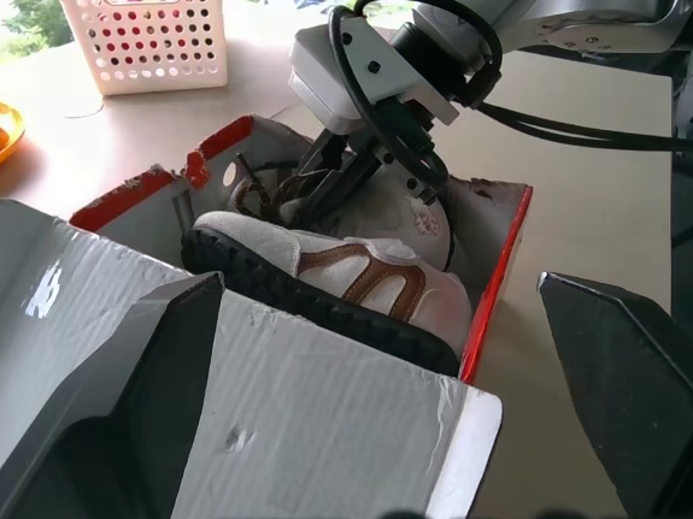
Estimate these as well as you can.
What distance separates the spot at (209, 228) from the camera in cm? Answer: The camera is 19.9 cm from the spot at (209, 228).
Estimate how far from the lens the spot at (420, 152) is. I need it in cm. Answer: It's about 21.0 cm away.
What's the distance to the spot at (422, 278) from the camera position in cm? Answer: Somewhere near 19.9 cm.
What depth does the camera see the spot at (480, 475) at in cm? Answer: Looks like 11.4 cm.
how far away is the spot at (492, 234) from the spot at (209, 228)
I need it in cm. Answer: Approximately 14.3 cm.
